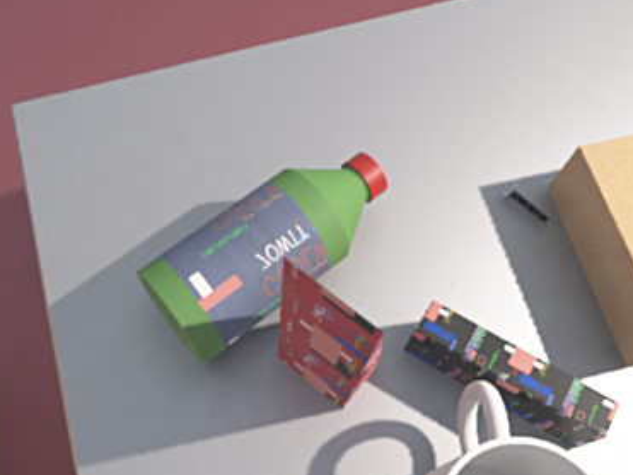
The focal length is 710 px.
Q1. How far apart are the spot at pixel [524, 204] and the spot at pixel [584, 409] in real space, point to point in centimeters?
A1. 15 cm.

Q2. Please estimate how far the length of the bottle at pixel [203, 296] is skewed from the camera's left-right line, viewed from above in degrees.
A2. 40 degrees.

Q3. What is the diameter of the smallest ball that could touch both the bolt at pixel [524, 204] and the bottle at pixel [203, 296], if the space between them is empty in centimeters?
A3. 9 cm.

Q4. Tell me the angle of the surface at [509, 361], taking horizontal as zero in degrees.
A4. 0 degrees.

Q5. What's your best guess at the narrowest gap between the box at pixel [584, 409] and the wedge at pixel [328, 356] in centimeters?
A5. 2 cm.

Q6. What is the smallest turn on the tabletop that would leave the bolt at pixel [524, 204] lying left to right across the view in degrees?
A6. 44 degrees.

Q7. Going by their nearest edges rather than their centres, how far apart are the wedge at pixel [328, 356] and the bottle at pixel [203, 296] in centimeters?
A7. 1 cm.

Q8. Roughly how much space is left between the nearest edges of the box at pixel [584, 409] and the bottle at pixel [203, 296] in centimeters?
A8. 6 cm.

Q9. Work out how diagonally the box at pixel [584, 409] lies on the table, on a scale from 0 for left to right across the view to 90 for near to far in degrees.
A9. 30 degrees.

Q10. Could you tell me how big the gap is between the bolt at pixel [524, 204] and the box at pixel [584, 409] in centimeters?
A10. 10 cm.

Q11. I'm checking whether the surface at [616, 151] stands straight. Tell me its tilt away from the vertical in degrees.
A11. 90 degrees.

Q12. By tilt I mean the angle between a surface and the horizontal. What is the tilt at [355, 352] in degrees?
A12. 90 degrees.

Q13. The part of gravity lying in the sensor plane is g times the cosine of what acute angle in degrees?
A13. 65 degrees.

